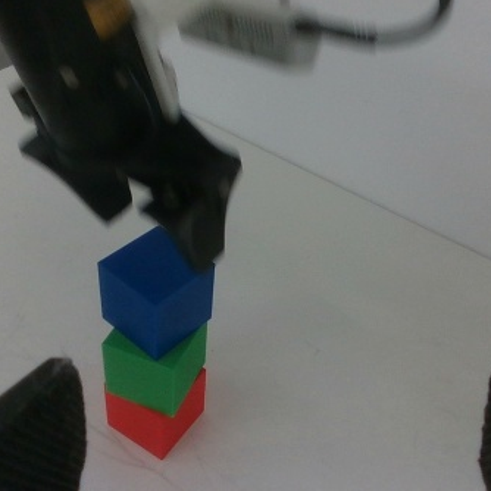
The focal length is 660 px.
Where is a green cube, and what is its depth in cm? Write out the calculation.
Position in the image: (150, 381)
Edge pixels: (105, 374), (200, 369)
Size in the image = sqrt((200 - 105)^2 + (374 - 369)^2) = 95 px
True size ≈ 6.3 cm
Distance = focal length * true size / size in the image = 660 * 6.3 / 95 = 43.8 cm
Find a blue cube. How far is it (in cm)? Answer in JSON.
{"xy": [156, 293], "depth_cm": 37.8}
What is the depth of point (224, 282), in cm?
59.3
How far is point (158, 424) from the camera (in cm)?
44.6
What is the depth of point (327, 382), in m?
0.53
